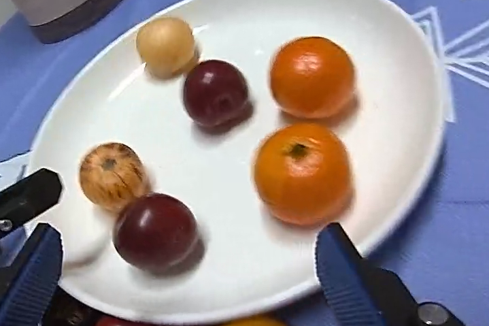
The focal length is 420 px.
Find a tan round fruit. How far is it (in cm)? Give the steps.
Pixel: (165, 45)
Endpoints: (156, 18), (177, 75)
Span in the image = sqrt((177 - 156)^2 + (75 - 18)^2) = 61 px
Actual span ≈ 4.6 cm
Distance from the camera = focal length * actual span / span in the image = 420 * 4.6 / 61 = 31.7 cm
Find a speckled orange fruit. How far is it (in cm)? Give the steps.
Pixel: (114, 173)
Endpoints: (86, 196), (138, 156)
Span in the image = sqrt((138 - 86)^2 + (196 - 156)^2) = 66 px
Actual span ≈ 3.8 cm
Distance from the camera = focal length * actual span / span in the image = 420 * 3.8 / 66 = 24.2 cm
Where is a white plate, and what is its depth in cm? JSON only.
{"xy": [398, 57], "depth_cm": 21.3}
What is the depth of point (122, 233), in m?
0.188
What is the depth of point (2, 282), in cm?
8.4
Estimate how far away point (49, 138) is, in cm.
28.6
